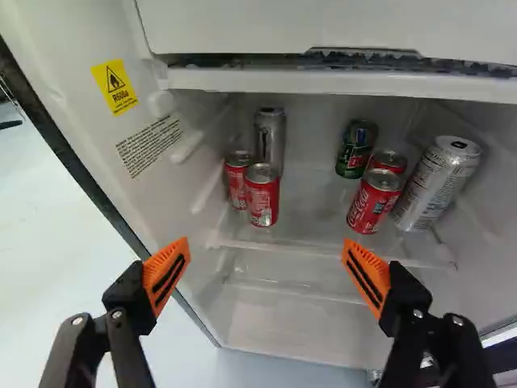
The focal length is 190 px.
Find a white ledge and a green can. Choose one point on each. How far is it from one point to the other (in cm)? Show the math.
White ledge: pixel (323, 79), depth ≈ 16.0 cm
Green can: pixel (355, 149), depth ≈ 40.5 cm
Gap in the image plane ≈ 14.1 cm
Depth gap = 40.5 − 16.0 = 24.5 cm
Total distance = √(gap in the image plane² + depth gap²) = √(14.1² + 24.5²) = 28.3 cm
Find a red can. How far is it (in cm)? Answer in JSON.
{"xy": [262, 196], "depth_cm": 30.7}
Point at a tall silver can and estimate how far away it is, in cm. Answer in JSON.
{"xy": [436, 184], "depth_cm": 27.2}
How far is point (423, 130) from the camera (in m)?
0.383
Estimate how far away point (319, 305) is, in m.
0.588
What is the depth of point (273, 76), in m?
0.163
